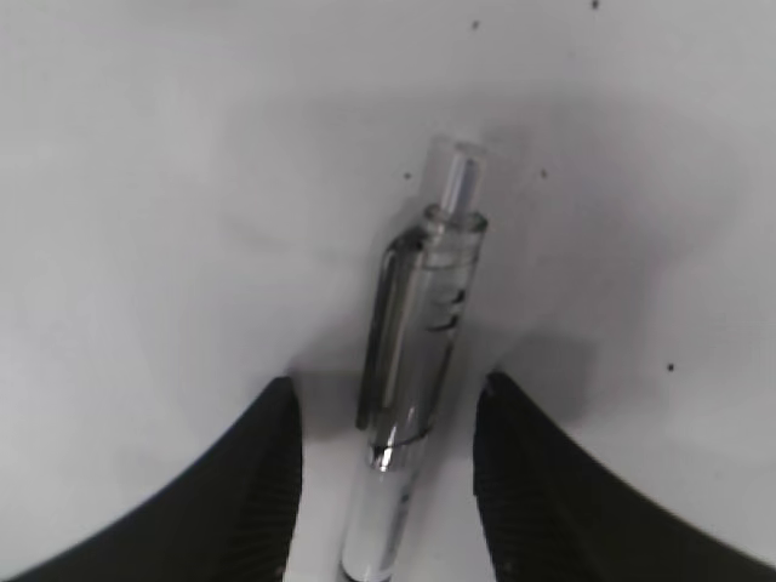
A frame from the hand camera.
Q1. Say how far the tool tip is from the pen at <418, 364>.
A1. 0.020 m

